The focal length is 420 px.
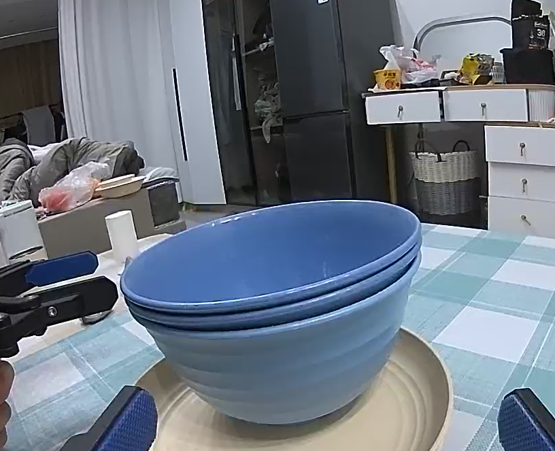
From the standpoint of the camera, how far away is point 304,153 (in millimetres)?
2782

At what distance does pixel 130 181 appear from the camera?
1469 millimetres

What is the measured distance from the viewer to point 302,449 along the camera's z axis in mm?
238

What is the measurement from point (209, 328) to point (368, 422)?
14.5 cm

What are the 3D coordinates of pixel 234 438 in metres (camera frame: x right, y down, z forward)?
(-0.031, 0.140, 0.251)

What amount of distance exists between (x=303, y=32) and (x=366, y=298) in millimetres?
2644

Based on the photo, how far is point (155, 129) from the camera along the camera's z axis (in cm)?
402.1

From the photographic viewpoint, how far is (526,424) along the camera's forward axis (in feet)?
0.258

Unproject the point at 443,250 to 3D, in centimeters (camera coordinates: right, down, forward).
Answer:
(24.1, 3.4, 57.6)

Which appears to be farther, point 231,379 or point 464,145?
point 464,145

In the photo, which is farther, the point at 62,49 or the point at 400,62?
the point at 62,49

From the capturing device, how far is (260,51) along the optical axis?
3.002m

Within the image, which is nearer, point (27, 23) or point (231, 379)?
point (231, 379)

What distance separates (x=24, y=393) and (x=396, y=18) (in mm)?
2862

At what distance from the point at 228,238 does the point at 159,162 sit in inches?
157.47

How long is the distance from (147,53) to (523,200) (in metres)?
3.673

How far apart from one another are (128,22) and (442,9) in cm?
299.3

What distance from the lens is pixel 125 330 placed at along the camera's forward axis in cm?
47.6

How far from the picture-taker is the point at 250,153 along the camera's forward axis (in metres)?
3.396

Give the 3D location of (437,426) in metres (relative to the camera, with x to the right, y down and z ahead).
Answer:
(0.087, 0.111, 0.199)

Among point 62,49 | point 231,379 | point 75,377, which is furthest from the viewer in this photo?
point 62,49

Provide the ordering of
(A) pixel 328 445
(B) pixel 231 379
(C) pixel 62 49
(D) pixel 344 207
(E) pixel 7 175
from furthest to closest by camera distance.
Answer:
(C) pixel 62 49 → (E) pixel 7 175 → (D) pixel 344 207 → (A) pixel 328 445 → (B) pixel 231 379

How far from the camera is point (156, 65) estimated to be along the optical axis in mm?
3942
